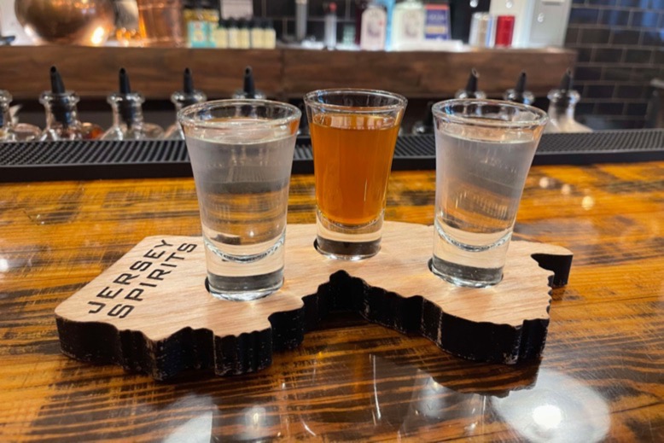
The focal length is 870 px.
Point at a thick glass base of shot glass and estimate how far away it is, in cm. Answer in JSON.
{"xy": [244, 271], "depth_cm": 34.6}
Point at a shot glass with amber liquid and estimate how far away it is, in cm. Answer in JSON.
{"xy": [352, 166], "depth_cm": 37.0}
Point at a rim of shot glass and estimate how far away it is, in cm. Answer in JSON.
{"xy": [235, 102], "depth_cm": 35.4}
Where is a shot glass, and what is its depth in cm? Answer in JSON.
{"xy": [242, 190], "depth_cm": 33.1}
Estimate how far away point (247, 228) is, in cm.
33.8
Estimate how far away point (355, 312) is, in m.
0.374
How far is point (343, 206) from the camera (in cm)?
37.8
